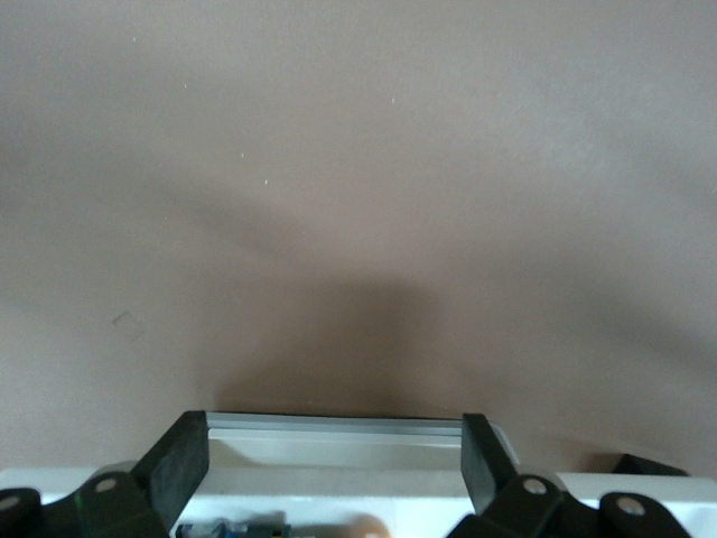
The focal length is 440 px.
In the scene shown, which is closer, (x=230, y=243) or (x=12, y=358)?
(x=230, y=243)

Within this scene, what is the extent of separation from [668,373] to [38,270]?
0.549 meters

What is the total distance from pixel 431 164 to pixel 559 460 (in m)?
0.319

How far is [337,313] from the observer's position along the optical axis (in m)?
0.365

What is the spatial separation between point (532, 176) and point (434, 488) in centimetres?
23.6

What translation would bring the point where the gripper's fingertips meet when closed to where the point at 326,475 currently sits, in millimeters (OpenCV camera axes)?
(-5, 25, 23)

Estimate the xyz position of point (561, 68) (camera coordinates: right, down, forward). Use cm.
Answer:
(13.9, -14.2, 29.9)

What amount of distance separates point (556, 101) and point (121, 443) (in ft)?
1.570

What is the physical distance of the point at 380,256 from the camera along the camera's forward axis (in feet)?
1.138

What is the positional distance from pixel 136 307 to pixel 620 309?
0.408 meters

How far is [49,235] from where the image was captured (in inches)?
13.35

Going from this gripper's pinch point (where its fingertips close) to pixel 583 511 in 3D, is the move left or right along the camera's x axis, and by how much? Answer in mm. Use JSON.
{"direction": "right", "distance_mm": 63}

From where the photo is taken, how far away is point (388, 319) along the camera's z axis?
14.49 inches

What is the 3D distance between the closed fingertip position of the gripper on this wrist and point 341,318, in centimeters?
20.4

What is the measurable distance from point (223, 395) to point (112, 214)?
18.0 cm

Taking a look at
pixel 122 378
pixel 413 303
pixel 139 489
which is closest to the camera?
pixel 139 489

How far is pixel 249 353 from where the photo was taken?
0.379 m

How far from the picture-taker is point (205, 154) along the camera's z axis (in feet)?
1.042

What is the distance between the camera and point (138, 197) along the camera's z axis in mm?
329

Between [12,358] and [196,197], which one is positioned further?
[12,358]

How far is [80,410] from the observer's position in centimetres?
40.0

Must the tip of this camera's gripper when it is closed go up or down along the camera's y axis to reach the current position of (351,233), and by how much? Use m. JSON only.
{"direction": "up", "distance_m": 0.094}

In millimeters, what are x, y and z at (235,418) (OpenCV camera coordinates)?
(-114, 131, 391)

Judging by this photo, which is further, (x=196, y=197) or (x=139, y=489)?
(x=196, y=197)

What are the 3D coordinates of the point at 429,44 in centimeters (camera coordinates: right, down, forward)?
(4.6, -15.6, 29.3)

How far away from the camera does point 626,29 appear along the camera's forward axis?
290mm

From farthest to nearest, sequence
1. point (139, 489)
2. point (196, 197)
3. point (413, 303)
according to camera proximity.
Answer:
point (413, 303) > point (196, 197) > point (139, 489)
